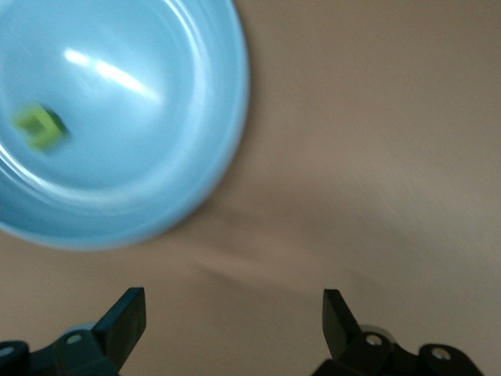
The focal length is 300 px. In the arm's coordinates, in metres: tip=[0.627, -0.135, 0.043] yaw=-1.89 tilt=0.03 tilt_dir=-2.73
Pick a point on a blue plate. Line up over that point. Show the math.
Blue plate: pixel (143, 78)
Spot straight below the gripper: (236, 273)
Gap right in the image ≈ -0.053 m
Gap up in the image ≈ 0.129 m
Image right, in the arm's axes = (cos(yaw), sin(yaw)) = (cos(-1.89), sin(-1.89)) = (-0.314, -0.949)
Image up, in the arm's axes = (-sin(yaw), cos(yaw)) = (0.949, -0.314)
Move = gap right · image right + gap up · image up = -0.053 · (-0.314, -0.949) + 0.129 · (0.949, -0.314) = (0.139, 0.010) m
New position = tip + move = (0.627, -0.135) + (0.139, 0.010) = (0.766, -0.125) m
Length of the move = √(0.139² + 0.010²) = 0.139 m
Already lined up (within 0.02 m)? 0.139 ≥ 0.02, so no
